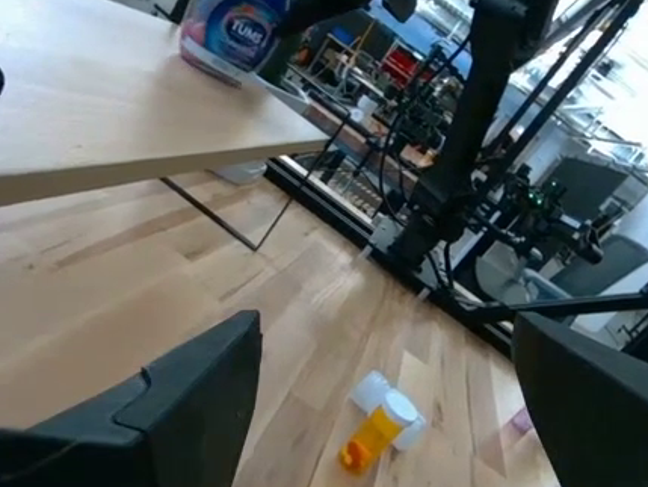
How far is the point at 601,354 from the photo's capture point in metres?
0.079

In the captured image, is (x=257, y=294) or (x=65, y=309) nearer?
(x=65, y=309)

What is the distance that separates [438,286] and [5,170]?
2.137ft

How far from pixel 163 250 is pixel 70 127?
262mm

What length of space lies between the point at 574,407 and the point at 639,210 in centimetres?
421.6

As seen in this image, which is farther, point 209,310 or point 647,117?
point 647,117

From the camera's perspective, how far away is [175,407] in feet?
0.215

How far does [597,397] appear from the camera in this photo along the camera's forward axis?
0.074 m

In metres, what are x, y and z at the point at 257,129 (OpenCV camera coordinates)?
(-0.045, -0.079, 0.343)

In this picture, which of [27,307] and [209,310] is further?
[209,310]

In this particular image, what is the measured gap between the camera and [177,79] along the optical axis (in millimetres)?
324

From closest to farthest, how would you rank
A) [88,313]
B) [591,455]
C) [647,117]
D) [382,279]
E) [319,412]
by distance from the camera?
[591,455] < [88,313] < [319,412] < [382,279] < [647,117]

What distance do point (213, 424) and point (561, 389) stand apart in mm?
60

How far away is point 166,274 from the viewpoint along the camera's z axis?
410 mm

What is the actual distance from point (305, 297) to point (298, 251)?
0.099 metres

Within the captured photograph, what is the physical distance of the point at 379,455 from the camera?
0.374 meters

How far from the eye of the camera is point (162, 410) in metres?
0.064

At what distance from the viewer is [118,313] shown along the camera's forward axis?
34.2 centimetres

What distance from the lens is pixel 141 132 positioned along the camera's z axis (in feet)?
0.712

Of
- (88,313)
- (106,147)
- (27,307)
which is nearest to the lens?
(106,147)

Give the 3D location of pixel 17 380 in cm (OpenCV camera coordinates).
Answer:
(-15.8, 7.1, 26.0)

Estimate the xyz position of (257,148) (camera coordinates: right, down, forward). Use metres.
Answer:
(-0.041, -0.059, 0.311)

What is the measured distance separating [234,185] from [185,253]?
0.228m
